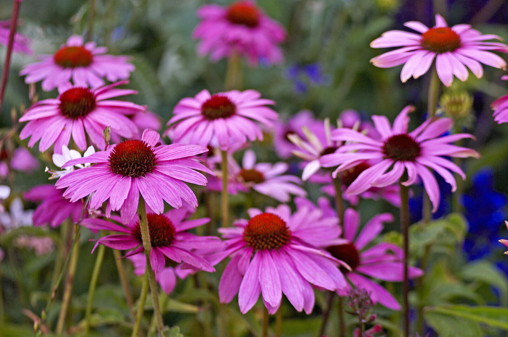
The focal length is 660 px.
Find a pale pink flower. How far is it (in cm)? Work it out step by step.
Position in the image: (401, 154)
Opposite edges: (321, 157), (477, 153)
Apparent size = √((477 − 321)² + (157 − 153)²) = 156 px
True size ≈ 10.6 cm
Depth = focal length × true size ÷ apparent size = 660 × 10.6 ÷ 156 = 44.8 cm
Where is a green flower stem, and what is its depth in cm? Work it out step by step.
Position in the image: (431, 114)
Opposite edges: (426, 222), (435, 65)
Apparent size = √((435 − 426)² + (222 − 65)²) = 157 px
True size ≈ 11.5 cm
Depth = focal length × true size ÷ apparent size = 660 × 11.5 ÷ 157 = 48.3 cm
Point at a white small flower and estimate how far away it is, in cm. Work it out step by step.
Position in the image: (66, 158)
Opposite edges: (46, 171), (93, 147)
Apparent size = √((93 − 46)² + (171 − 147)²) = 53 px
True size ≈ 3.4 cm
Depth = focal length × true size ÷ apparent size = 660 × 3.4 ÷ 53 = 42.3 cm
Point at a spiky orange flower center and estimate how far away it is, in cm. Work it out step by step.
Position in the image: (266, 232)
Opposite edges: (243, 232), (290, 232)
Apparent size = 290 − 243 = 47 px
True size ≈ 3.1 cm
Depth = focal length × true size ÷ apparent size = 660 × 3.1 ÷ 47 = 43.5 cm
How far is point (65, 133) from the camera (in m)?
0.442
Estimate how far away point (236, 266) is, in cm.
43.7
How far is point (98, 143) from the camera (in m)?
0.437
